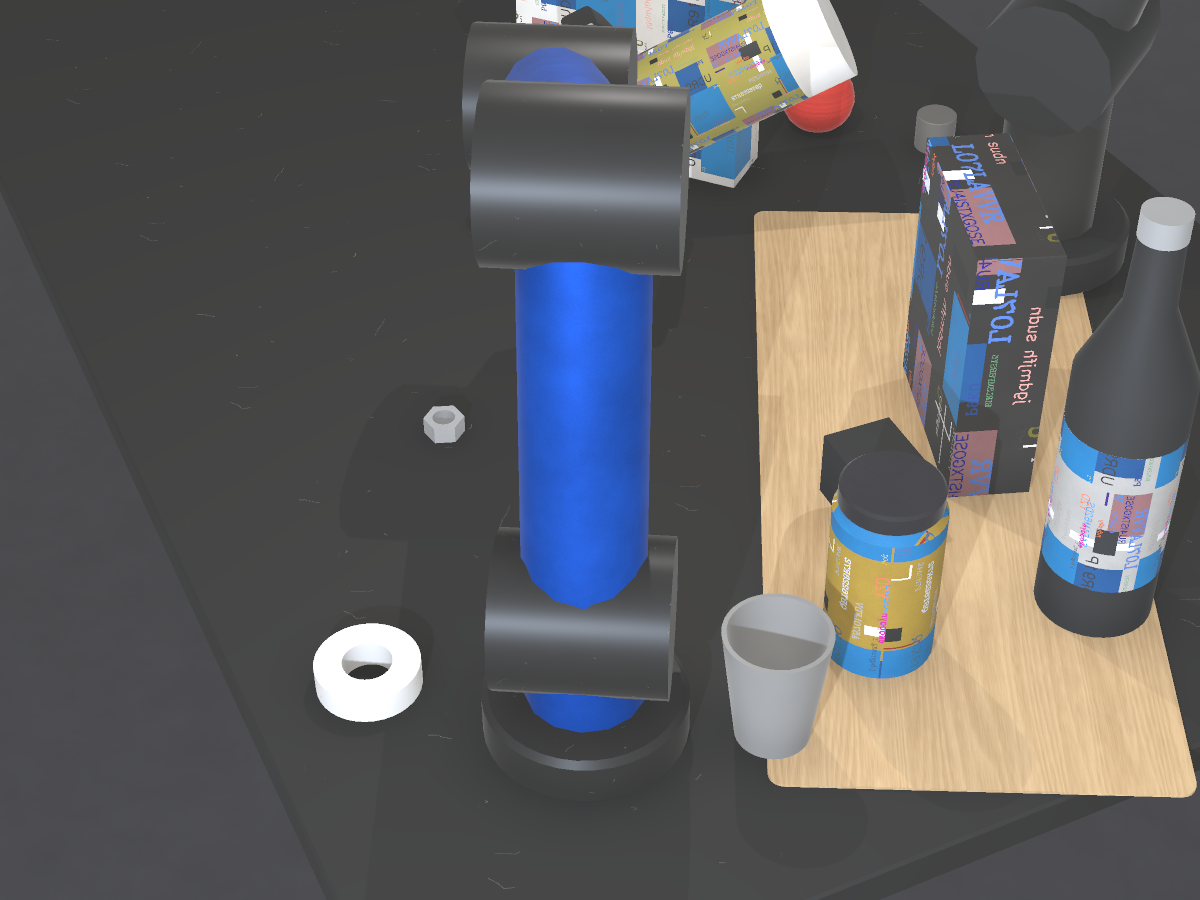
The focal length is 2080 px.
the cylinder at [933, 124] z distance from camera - 177 cm
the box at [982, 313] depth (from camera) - 134 cm
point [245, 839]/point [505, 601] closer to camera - point [505, 601]
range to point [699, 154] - 175 cm
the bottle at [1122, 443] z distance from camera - 124 cm
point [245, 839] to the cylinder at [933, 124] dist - 106 cm
